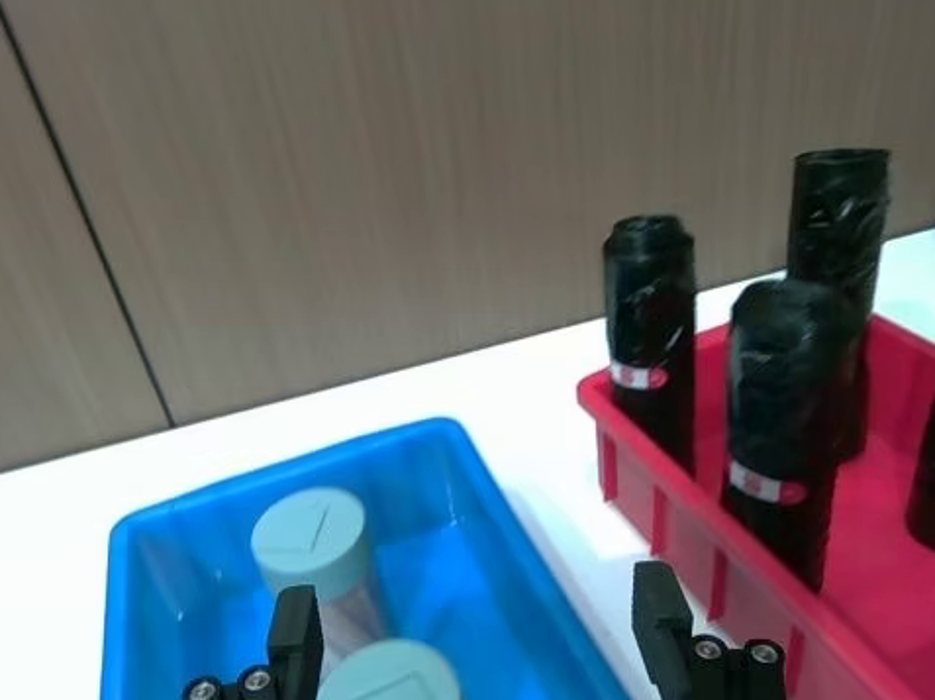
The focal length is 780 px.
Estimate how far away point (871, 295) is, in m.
0.405
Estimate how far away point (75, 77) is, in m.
0.443
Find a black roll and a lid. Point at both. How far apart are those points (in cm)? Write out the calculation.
Black roll: pixel (647, 250), depth ≈ 34.5 cm
Lid: pixel (308, 542), depth ≈ 32.1 cm
Offset across the image ≈ 19.2 cm
Depth offset = 34.5 − 32.1 = 2.4 cm
Distance = √(offset across the image² + depth offset²) = √(19.2² + 2.4²) = 19.3 cm
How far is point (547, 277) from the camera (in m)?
0.588
